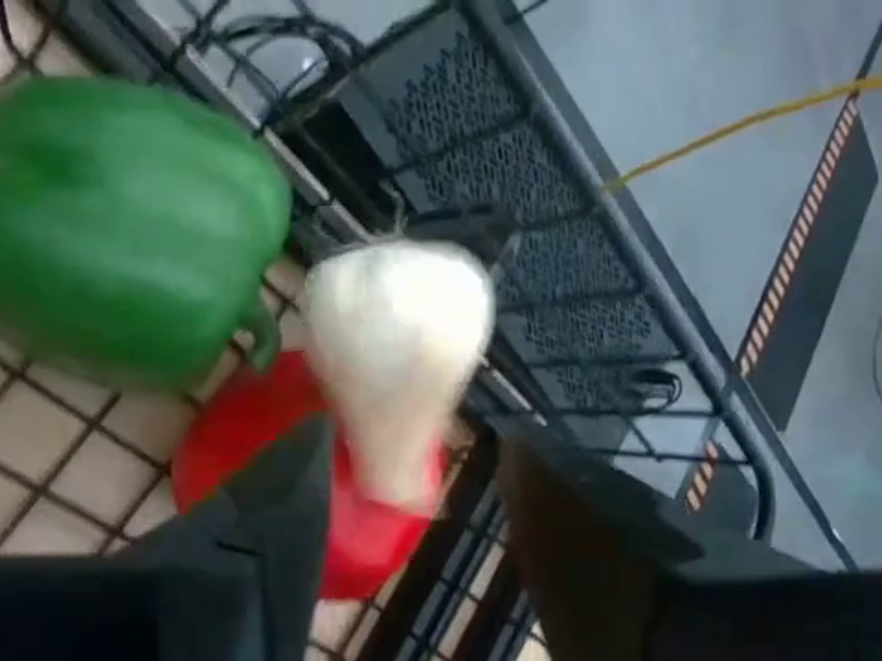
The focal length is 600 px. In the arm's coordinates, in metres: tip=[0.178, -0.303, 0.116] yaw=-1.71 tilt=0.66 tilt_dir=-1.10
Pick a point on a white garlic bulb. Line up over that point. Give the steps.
White garlic bulb: pixel (401, 368)
Where the gripper would land: (279, 401)
Gap right in the picture ≈ 0.014 m
Gap up in the picture ≈ 0.011 m
Picture right, in the arm's axes = (cos(yaw), sin(yaw)) = (cos(-1.71), sin(-1.71)) = (-0.139, -0.990)
Picture up, in the arm's axes = (-sin(yaw), cos(yaw)) = (0.990, -0.139)
Move = gap right × picture right + gap up × picture up = 0.014 × (-0.139, -0.990) + 0.011 × (0.990, -0.139) = (0.009, -0.015) m
Target = tip + move = (0.178, -0.303) + (0.009, -0.015) = (0.187, -0.318) m
Length of the move = √(0.009² + (-0.015)²) = 0.017 m
Lined up before moving (within 0.02 m)? 0.017 < 0.02, so yes
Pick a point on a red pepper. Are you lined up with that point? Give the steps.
Red pepper: pixel (228, 430)
Where the gripper would land: (279, 401)
Gap right in the picture ≈ -0.012 m
Gap up in the picture ≈ -0.009 m
Picture right, in the arm's axes = (cos(yaw), sin(yaw)) = (cos(-1.71), sin(-1.71)) = (-0.139, -0.990)
Picture up, in the arm's axes = (-sin(yaw), cos(yaw)) = (0.990, -0.139)
Move = gap right × picture right + gap up × picture up = -0.012 × (-0.139, -0.990) + (-0.009) × (0.990, -0.139) = (-0.007, 0.013) m
Target = tip + move = (0.178, -0.303) + (-0.007, 0.013) = (0.171, -0.290) m
Length of the move = √((-0.007)² + 0.013²) = 0.015 m
Lined up (within 0.02 m)? 0.015 < 0.02, so yes
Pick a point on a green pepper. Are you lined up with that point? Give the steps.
Green pepper: pixel (107, 232)
Where the gripper would land: (279, 401)
Gap right in the picture ≈ -0.048 m
Gap up in the picture ≈ 0.039 m
Picture right, in the arm's axes = (cos(yaw), sin(yaw)) = (cos(-1.71), sin(-1.71)) = (-0.139, -0.990)
Picture up, in the arm's axes = (-sin(yaw), cos(yaw)) = (0.990, -0.139)
Move = gap right × picture right + gap up × picture up = -0.048 × (-0.139, -0.990) + 0.039 × (0.990, -0.139) = (0.045, 0.042) m
Target = tip + move = (0.178, -0.303) + (0.045, 0.042) = (0.223, -0.261) m
Length of the move = √(0.045² + 0.042²) = 0.062 m
Lined up (within 0.02 m)? 0.062 ≥ 0.02, so no
